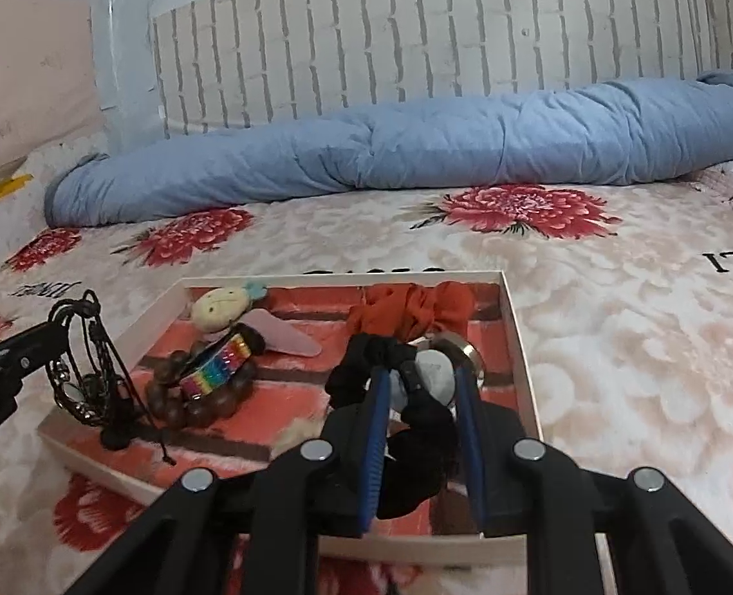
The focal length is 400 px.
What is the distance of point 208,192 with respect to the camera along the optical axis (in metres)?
0.763

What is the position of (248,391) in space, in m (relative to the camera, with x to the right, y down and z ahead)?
(-0.086, 0.068, 0.272)

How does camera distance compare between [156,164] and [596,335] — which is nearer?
[596,335]

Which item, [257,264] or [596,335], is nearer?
[596,335]

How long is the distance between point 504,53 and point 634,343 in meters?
0.976

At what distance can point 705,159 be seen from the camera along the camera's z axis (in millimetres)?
504

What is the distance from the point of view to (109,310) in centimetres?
43.6

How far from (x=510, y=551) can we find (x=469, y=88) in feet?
3.605

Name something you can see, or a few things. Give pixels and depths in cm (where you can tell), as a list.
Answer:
- black scrunchie (419,422): 11.0 cm
- rainbow band (213,371)

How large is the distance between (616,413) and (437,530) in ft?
0.420

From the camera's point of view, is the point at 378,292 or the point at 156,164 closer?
the point at 378,292

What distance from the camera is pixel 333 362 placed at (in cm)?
30.0

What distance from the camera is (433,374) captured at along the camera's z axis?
0.423 feet

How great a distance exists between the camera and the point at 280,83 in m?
1.043

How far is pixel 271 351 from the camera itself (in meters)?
0.321

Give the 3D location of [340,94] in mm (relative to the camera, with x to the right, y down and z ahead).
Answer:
(-90, -578, 1037)

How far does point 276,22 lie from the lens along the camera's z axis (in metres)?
0.950

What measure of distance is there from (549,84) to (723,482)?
109.5 centimetres
